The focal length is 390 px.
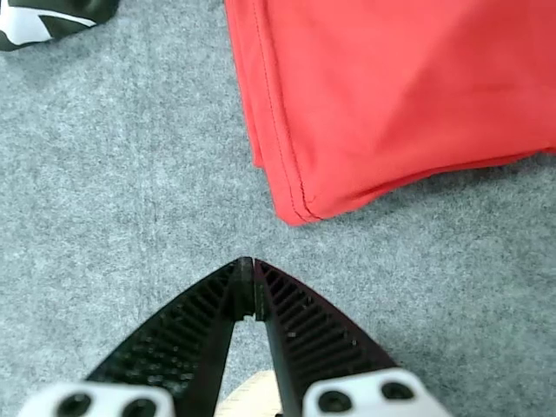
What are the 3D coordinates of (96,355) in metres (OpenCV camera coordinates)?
(-0.108, 0.094, 0.250)

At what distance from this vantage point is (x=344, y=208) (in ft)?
0.673

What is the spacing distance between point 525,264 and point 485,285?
0.074 ft

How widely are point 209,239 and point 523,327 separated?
176mm

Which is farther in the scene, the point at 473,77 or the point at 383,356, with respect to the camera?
the point at 473,77

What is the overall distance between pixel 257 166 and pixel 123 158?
0.283 ft

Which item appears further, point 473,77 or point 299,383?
point 473,77

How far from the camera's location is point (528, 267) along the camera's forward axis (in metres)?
0.206

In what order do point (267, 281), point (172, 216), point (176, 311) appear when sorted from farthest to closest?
point (172, 216)
point (267, 281)
point (176, 311)

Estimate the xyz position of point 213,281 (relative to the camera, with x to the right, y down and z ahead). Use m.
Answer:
(-0.017, 0.023, 0.119)

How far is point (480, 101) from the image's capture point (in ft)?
0.657

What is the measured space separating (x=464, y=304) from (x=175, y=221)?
16.9 centimetres

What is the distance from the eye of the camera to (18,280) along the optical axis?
0.258 metres

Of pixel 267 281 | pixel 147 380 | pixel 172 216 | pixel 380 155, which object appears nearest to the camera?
pixel 147 380

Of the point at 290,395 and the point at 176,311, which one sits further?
the point at 176,311

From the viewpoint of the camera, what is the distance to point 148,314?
243 millimetres

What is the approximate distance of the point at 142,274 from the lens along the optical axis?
0.800 ft

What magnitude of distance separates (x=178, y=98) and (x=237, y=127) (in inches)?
1.61

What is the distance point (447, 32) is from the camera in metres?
0.201

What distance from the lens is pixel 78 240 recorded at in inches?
9.87

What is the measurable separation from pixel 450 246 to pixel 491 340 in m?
0.053

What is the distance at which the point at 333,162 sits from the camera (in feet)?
0.681

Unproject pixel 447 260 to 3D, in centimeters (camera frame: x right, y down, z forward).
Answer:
(9.6, 2.9, 21.3)
